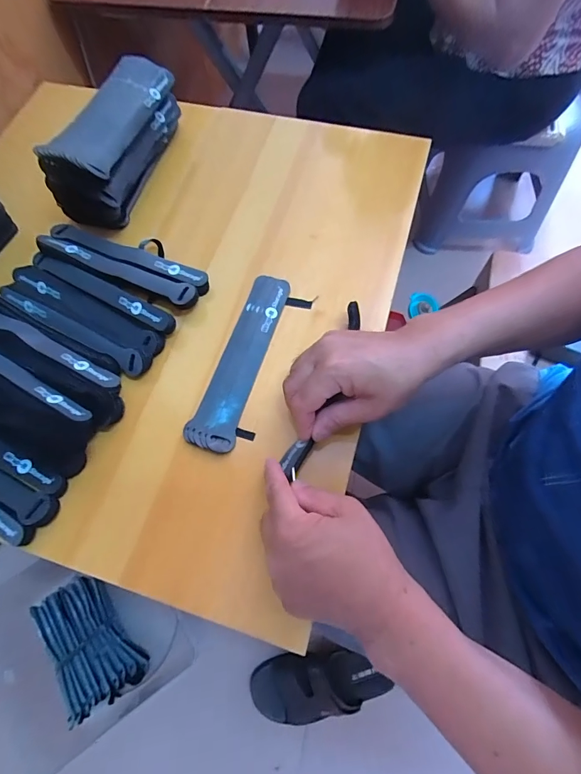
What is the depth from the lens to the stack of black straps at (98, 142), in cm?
46.6
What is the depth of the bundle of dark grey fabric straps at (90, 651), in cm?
70.3
